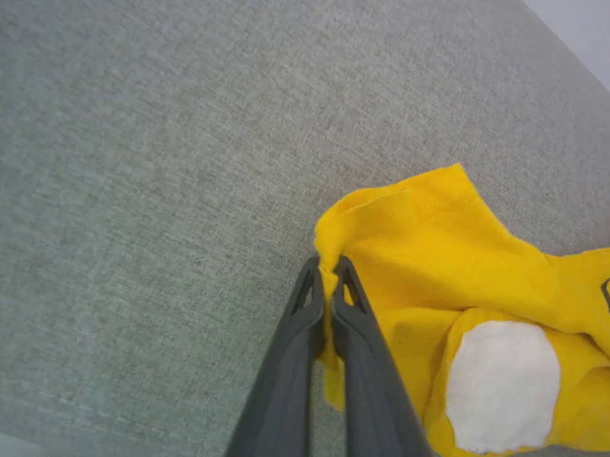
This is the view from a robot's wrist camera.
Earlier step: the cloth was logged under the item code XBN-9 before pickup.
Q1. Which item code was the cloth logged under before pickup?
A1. The cloth was logged under item code XBN-9.

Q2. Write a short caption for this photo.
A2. Gripper pinching yellow fabric

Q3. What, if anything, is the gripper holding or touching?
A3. A bright yellow cloth

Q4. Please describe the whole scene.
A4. A dark two-fingered gripper reaches in from the bottom of the view and pinches the edge of a bright yellow cloth with a white patch on it. The cloth lies crumpled toward the right on a plain grey surface, most of which is empty.

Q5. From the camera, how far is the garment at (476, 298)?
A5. The camera sees the garment at (476, 298) at a depth of 0.13 meters.

